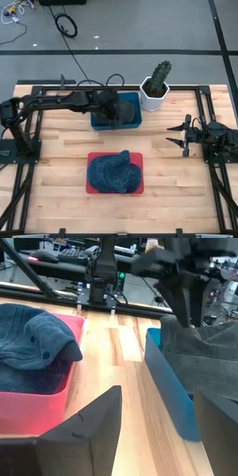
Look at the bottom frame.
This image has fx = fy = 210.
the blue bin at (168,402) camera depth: 325 mm.
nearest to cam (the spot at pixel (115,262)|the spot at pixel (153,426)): The spot at pixel (153,426).
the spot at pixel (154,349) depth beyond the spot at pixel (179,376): 62 mm.
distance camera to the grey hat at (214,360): 330 mm.
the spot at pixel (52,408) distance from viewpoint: 241 mm.
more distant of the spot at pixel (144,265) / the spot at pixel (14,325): The spot at pixel (14,325).
